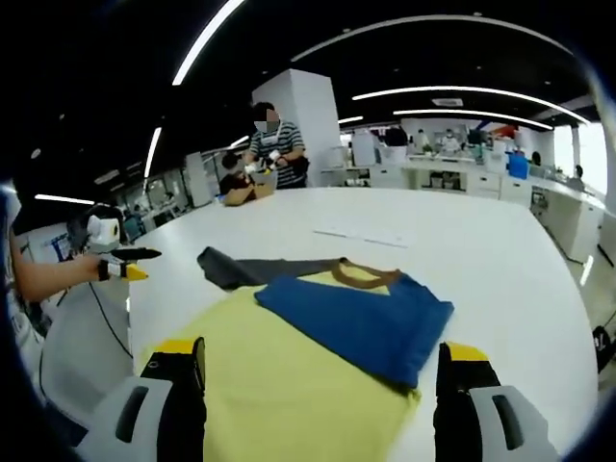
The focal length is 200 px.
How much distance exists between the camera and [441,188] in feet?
12.904

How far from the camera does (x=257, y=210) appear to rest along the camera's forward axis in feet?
3.354

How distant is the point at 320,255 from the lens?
1.544ft

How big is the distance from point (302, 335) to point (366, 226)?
0.402 m

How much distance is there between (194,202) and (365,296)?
592.5 cm

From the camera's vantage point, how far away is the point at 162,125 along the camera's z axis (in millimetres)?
2882

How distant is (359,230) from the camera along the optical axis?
0.562 m

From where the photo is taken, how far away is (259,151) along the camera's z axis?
1.647 m

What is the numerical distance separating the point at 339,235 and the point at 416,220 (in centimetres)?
24.0

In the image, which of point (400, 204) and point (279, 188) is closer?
point (400, 204)

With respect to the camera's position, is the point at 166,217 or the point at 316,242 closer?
the point at 316,242

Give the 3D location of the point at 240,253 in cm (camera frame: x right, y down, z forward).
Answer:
(-22.2, 1.9, 55.1)

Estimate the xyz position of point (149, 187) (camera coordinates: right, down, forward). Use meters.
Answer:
(-4.453, -1.582, 3.843)

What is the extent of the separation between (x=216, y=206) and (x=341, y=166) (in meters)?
1.846

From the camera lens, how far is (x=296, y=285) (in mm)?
347

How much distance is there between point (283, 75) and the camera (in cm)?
243.8

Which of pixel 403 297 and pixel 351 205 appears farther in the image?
pixel 351 205

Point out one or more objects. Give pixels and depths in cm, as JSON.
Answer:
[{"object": "dark grey sleeve", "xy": [244, 269], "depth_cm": 43.5}, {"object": "brown collar", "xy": [363, 274], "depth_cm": 36.3}, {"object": "thin pale strip", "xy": [371, 238], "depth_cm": 50.6}]
